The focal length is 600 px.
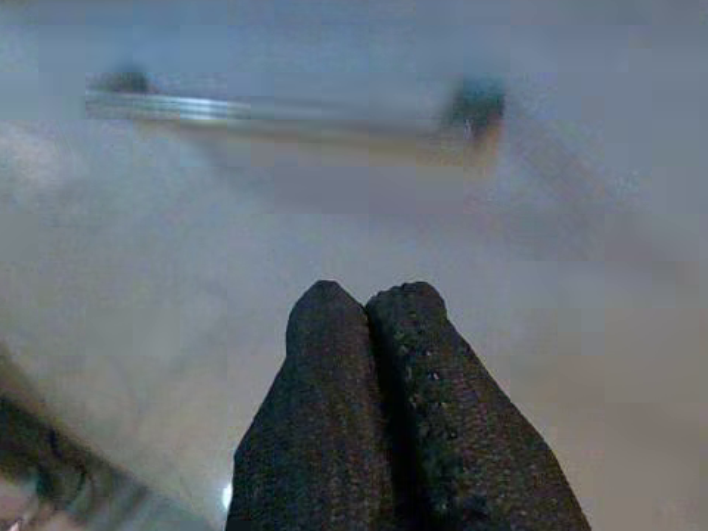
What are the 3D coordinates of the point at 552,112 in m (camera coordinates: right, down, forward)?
(0.060, -0.046, 0.184)

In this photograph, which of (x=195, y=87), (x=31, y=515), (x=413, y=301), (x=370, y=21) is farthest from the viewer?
(x=31, y=515)

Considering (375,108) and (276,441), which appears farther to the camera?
(375,108)

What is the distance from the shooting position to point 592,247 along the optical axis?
20.7cm

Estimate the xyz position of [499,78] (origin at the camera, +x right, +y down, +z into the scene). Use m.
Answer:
(0.044, -0.057, 0.185)

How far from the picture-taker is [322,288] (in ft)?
0.303

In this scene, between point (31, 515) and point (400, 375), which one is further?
point (31, 515)

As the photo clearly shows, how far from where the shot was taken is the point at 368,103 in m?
0.212

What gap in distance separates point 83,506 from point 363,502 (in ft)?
3.304

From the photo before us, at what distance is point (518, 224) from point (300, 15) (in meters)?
0.105

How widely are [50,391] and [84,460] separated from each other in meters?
0.186

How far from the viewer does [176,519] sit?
859 millimetres

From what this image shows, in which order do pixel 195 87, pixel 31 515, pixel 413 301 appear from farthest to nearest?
1. pixel 31 515
2. pixel 195 87
3. pixel 413 301

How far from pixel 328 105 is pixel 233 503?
0.589 ft

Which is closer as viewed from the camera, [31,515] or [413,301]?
[413,301]

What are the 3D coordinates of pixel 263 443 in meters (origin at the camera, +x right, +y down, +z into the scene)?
(-0.010, 0.019, 0.064)

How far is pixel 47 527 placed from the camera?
879 millimetres

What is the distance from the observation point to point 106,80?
0.282 meters

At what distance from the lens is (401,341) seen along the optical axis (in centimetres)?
7.8

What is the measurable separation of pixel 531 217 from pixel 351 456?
0.546 ft

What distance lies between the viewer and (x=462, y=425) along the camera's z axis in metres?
0.065

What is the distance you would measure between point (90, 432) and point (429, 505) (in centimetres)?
97.3

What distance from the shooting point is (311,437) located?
6.1 cm
